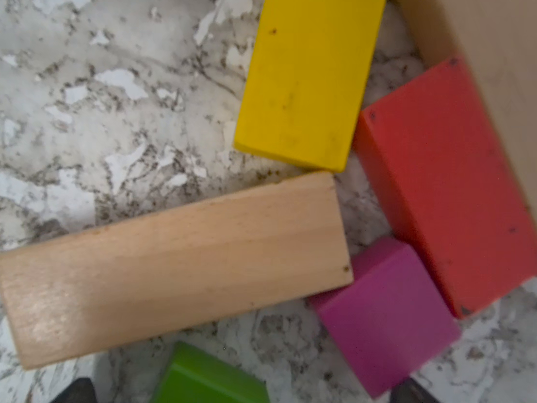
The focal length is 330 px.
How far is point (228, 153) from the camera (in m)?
0.10
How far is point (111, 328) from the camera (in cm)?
8.5
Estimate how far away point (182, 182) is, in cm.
9.7
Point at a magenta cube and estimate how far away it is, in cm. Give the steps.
Location: (388, 321)
Edge pixels: (337, 345), (433, 283)
Apparent size = √((433 - 337)² + (345 - 283)²) = 114 px
Real size ≈ 3.0 cm
Depth = focal length · real size / apparent size = 330 · 3.0 / 114 = 8.7 cm
